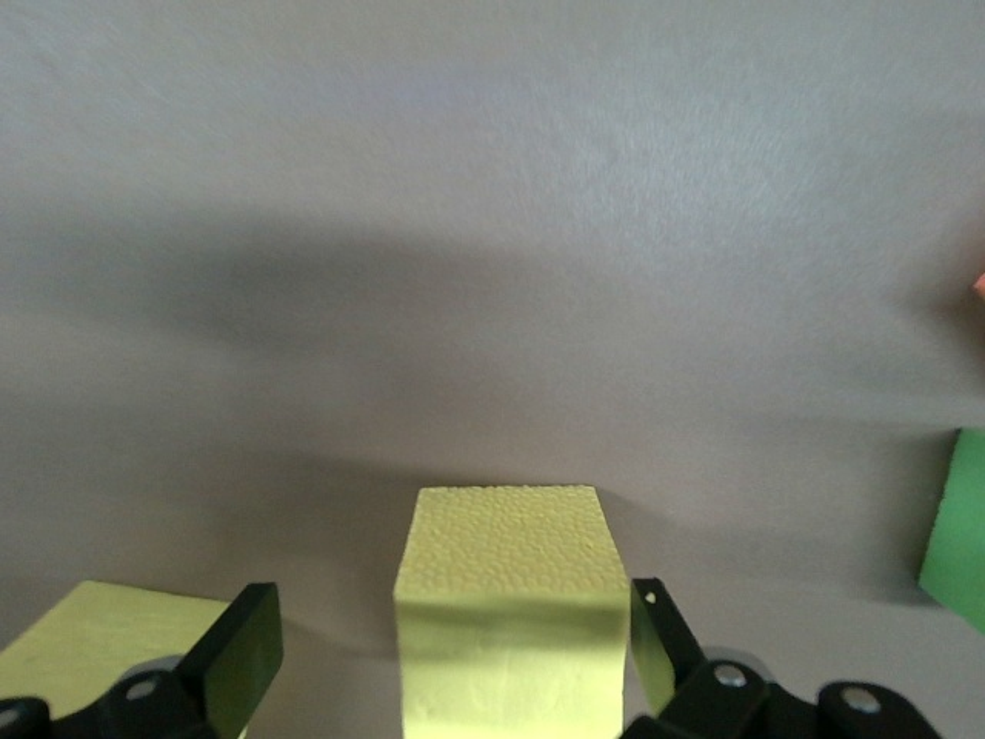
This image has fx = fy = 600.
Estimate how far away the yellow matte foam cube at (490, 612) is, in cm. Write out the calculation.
Actual size ≈ 5.7 cm
Opposite edges: (397, 612), (628, 612)
Apparent size = 628 - 397 = 231 px
Depth = focal length × actual size / apparent size = 600 × 5.7 / 231 = 14.8 cm
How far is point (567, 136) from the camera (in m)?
0.171
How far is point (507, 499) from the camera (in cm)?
19.0
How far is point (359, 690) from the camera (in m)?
0.219
